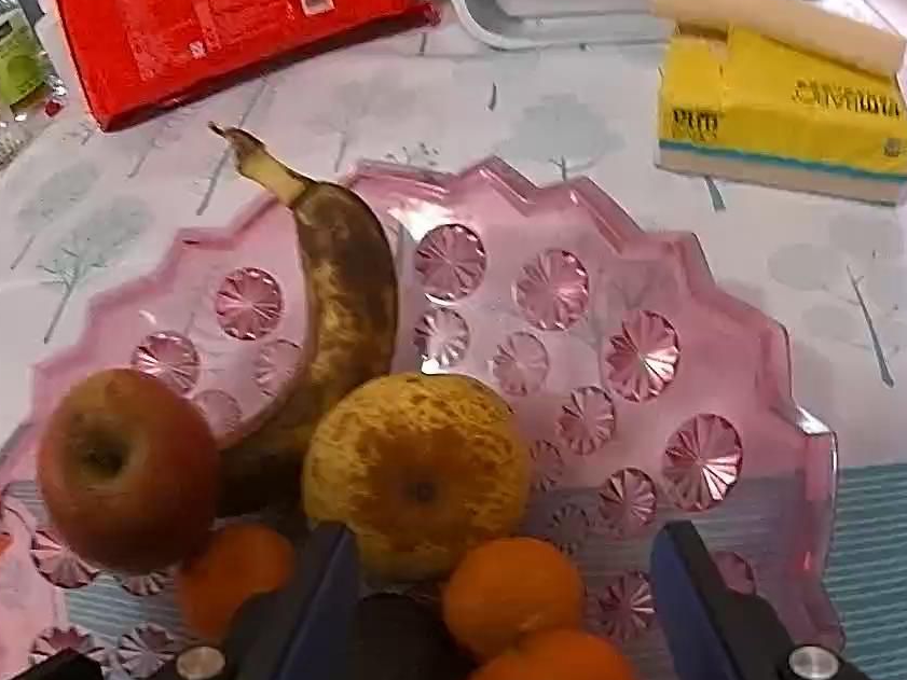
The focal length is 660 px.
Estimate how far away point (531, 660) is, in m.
0.14
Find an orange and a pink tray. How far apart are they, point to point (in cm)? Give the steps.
Orange: at (516, 586), depth ~ 16.8 cm
Pink tray: at (648, 386), depth ~ 20.8 cm
Gap in the image plane ~ 6.7 cm
Depth gap = 20.8 - 16.8 = 4.0 cm
Straight-line distance = sqrt(gap in the image plane**2 + depth gap**2) = sqrt(6.7**2 + 4.0**2) = 7.8 cm
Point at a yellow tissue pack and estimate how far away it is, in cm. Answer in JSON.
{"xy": [756, 109], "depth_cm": 28.1}
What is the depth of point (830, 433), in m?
0.15
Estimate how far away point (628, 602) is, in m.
0.18
